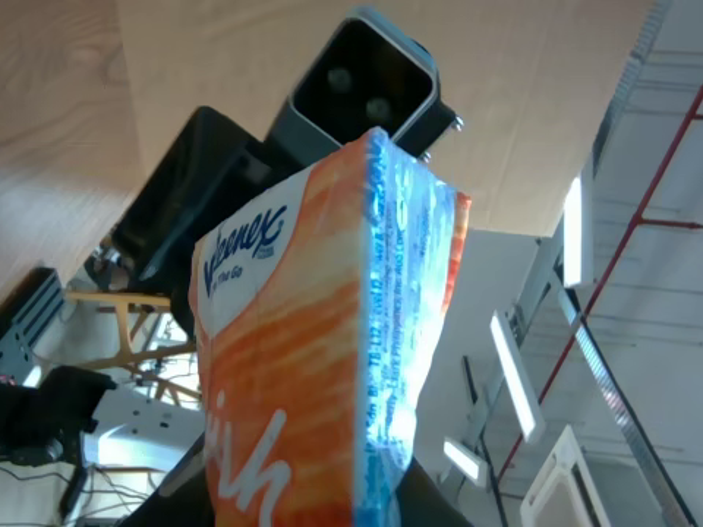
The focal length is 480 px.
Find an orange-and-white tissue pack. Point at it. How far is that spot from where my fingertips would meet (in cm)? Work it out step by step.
Where the fingertips would meet: at (285, 432), depth ~ 9.5 cm
Orange-and-white tissue pack: at (327, 264), depth ~ 6.1 cm
Forward = object depth - fingertip depth = 6.1 - 9.5 = -3.4 cm
Right of the fingertips ~ 0.6 cm
Down from the fingertips ~ -3.4 cm
Total distance = sqrt(forward**2 + right**2 + down**2) = sqrt((-3.4)**2 + 0.6**2 + (-3.4)**2) = 4.8 cm
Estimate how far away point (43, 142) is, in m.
0.604
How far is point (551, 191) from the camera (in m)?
0.834
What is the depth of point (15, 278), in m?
0.575
